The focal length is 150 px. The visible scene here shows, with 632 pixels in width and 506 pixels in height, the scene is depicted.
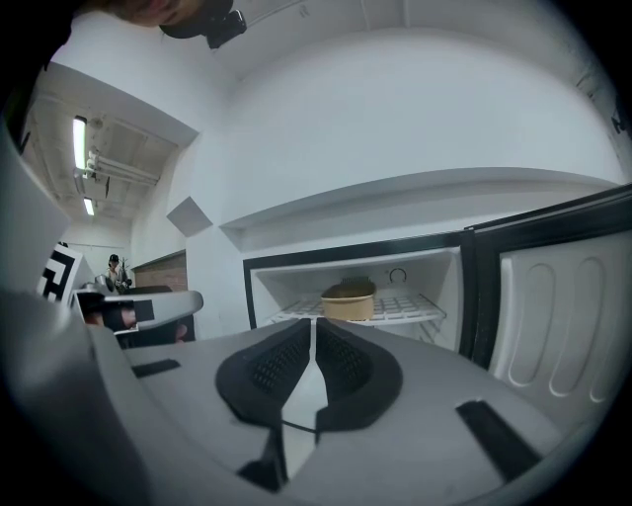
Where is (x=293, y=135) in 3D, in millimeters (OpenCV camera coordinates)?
(-116, -575, 640)

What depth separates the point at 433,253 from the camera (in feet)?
0.66

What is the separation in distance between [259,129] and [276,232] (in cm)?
65.0

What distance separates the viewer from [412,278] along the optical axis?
0.38m

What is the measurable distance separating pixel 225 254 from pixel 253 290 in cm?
65.5

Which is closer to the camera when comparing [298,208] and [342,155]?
[342,155]

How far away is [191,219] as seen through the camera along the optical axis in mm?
752

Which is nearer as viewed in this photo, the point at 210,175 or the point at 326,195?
the point at 326,195

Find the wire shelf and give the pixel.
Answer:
(405, 308)

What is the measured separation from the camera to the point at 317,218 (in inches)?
29.37

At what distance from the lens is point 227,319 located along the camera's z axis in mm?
740

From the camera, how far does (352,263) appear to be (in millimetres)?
241

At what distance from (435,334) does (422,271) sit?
0.17 m

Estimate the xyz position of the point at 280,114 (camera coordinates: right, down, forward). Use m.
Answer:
(-0.211, -0.803, 0.688)

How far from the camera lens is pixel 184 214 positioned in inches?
28.54

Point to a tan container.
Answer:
(350, 298)

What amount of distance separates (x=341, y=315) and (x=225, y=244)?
0.82m

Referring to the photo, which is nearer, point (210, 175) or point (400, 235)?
point (400, 235)

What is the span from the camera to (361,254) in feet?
0.77

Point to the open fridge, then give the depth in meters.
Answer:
(286, 285), 0.401 meters
